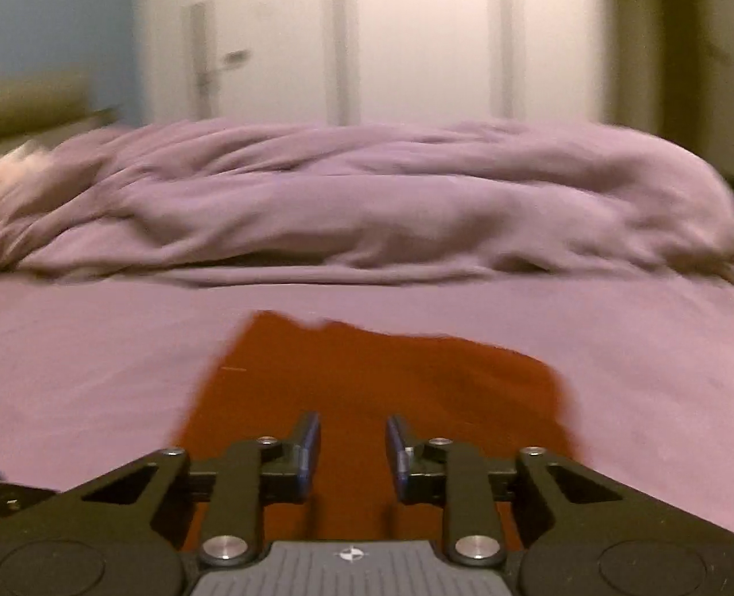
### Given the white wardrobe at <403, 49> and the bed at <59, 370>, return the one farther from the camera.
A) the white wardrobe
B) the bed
A

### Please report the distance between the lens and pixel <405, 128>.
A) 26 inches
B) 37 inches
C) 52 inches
B

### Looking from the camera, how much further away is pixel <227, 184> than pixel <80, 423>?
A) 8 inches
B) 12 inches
B

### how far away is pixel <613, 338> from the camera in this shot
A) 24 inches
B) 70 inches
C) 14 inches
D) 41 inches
C

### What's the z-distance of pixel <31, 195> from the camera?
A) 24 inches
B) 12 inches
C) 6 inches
A

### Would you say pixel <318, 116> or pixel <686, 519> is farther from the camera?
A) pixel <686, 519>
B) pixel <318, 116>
B

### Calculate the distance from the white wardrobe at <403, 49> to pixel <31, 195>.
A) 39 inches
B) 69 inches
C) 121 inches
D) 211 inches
B

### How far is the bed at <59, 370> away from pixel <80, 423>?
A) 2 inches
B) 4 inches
B

